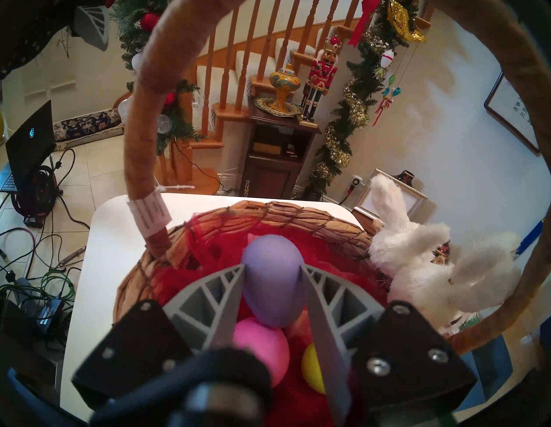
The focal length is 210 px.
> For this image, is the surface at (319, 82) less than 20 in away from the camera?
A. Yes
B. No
B. No
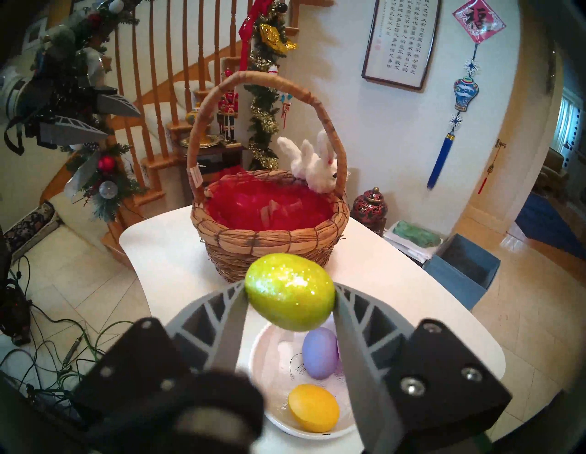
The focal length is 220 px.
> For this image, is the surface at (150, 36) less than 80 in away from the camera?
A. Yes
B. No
A. Yes
